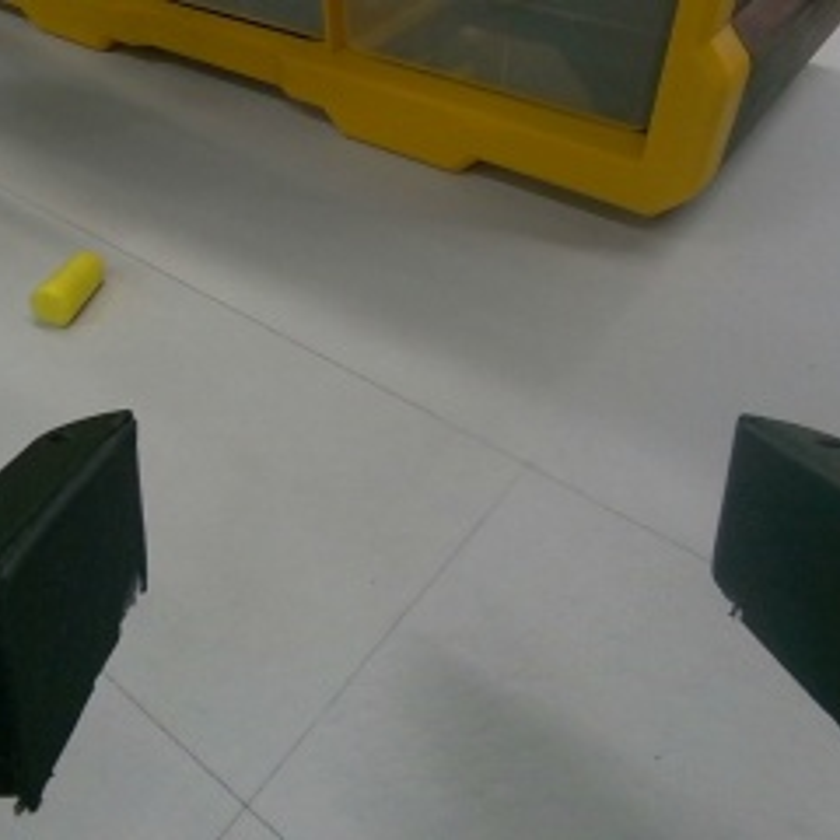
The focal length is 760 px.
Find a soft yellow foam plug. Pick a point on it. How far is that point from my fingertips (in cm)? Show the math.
Where the fingertips would meet: at (419, 463), depth ≈ 11.2 cm
Soft yellow foam plug: at (57, 299), depth ≈ 21.1 cm
Ahead = object depth - fingertip depth = 21.1 - 11.2 = 9.9 cm
Right of the fingertips ≈ -9.3 cm
Down from the fingertips ≈ -4.0 cm
Straight-line distance = √(ahead² + right² + down²) = √(9.9² + (-9.3)² + (-4.0)²) = 14.2 cm
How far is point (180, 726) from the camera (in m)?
0.141
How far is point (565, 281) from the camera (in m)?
0.218
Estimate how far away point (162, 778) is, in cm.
13.5
